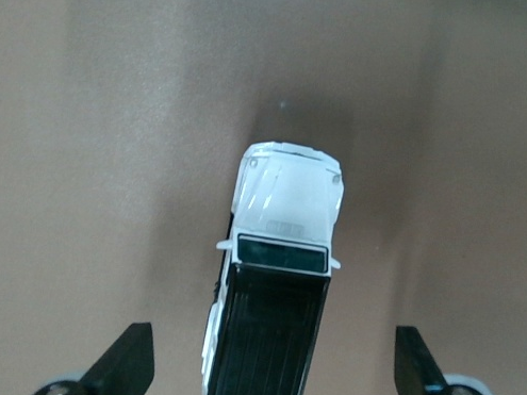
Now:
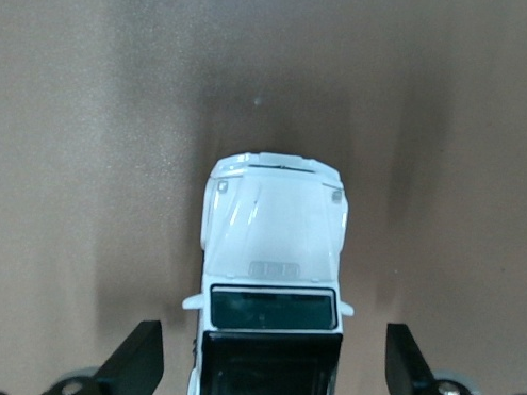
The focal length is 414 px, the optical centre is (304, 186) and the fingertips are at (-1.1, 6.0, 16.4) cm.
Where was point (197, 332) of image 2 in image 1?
[222, 270]
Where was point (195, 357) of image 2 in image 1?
[217, 292]
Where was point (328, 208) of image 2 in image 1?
[329, 187]
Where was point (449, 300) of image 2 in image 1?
[419, 275]
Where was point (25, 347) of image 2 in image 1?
[86, 275]
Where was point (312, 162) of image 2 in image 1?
[320, 153]
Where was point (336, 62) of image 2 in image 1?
[345, 80]
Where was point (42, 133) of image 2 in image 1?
[120, 113]
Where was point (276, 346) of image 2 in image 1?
[282, 280]
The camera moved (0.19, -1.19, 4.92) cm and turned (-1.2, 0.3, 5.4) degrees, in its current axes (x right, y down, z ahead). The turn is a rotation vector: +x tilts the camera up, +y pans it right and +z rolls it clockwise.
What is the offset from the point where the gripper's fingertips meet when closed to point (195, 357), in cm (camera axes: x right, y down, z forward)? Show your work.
Match in image 1: (217, 292)
Lens distortion: small
Corrected for the turn = (217, 292) rotated by (1.2, -0.3, -5.4) degrees = (225, 291)
Disparity in y = 291 - 357 = -66 px
Pixels from centre = 291 - 186 = 105 px
Depth = (focal length * move down - pixels from centre * move ahead) / disparity = (414 * (-1.19) - 105 * 4.92) / (-66) = (-492.66 - 516.6) / (-66) = -1009.26 / (-66) = 15.3 cm
Right of the camera = (x - centre x) * depth / focal length = (195 - 304) * 15.3 / 414 = -4.0 cm
Down from the camera = (y - centre y) * depth / focal length = (357 - 186) * 15.3 / 414 = 6.3 cm
Offset = (right, down, depth) - fingertips = (-4.0, 6.3, 15.3) - (-1.1, 6.0, 16.4) = (-2.9, 0.3, -1.1) cm
Between the fingers? maybe
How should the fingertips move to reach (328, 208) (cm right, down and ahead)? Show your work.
Match in image 1: (329, 187)
Lens distortion: small
Corrected for the turn = (329, 187) rotated by (1.2, -0.3, -5.4) degrees = (326, 176)
Disparity in y = 176 - 208 = -32 px
Pixels from centre = 176 - 186 = -10 px
Depth = (focal length * move down - pixels from centre * move ahead) / disparity = (414 * (-1.19) - (-10) * 4.92) / (-32) = (-492.66 - (-49.2)) / (-32) = -443.46 / (-32) = 13.9 cm
Right of the camera = (x - centre x) * depth / focal length = (328 - 304) * 13.9 / 414 = 0.8 cm
Down from the camera = (y - centre y) * depth / focal length = (208 - 186) * 13.9 / 414 = 0.7 cm
Offset = (right, down, depth) - fingertips = (0.8, 0.7, 13.9) - (-1.1, 6.0, 16.4) = (1.9, -5.3, -2.5) cm
Between the fingers? no
